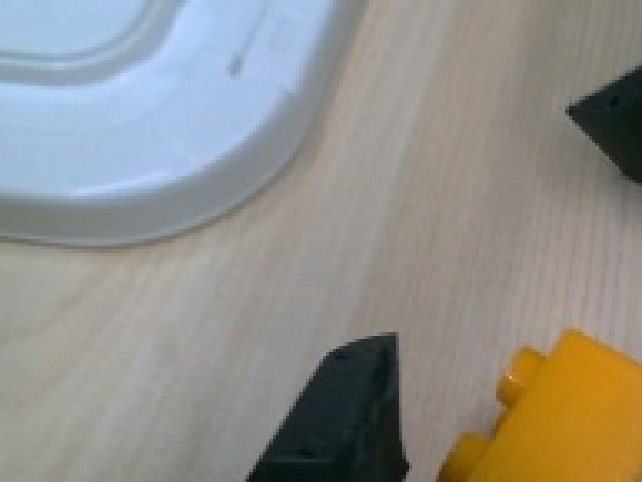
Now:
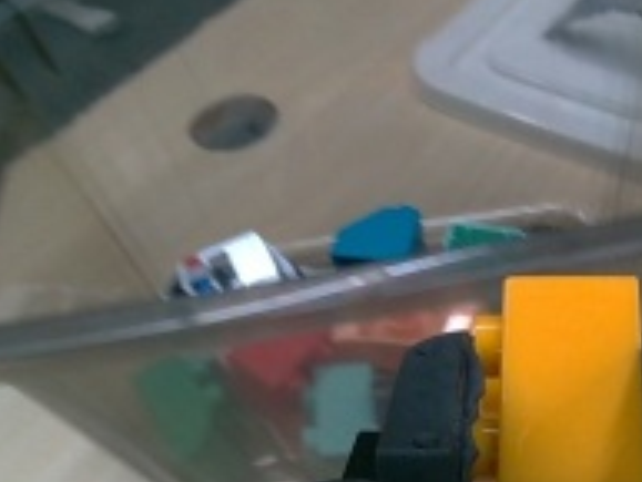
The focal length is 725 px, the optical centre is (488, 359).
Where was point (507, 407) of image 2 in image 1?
moved
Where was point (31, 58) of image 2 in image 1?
out of view
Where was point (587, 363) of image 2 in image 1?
moved
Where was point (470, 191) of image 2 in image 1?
out of view
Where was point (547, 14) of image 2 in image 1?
out of view
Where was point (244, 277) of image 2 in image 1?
out of view
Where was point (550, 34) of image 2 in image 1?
out of view
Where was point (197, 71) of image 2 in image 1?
out of view
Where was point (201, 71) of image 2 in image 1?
out of view
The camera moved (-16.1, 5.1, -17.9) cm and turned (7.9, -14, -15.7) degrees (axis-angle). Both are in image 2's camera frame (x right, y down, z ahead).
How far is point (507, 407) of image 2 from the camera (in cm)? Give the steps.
Match in image 1: it moved, so can't triangulate
Estimated depth: about 9.7 cm
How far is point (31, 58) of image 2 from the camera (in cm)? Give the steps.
Match in image 1: out of view, so can't triangulate
Estimated depth: about 23.8 cm
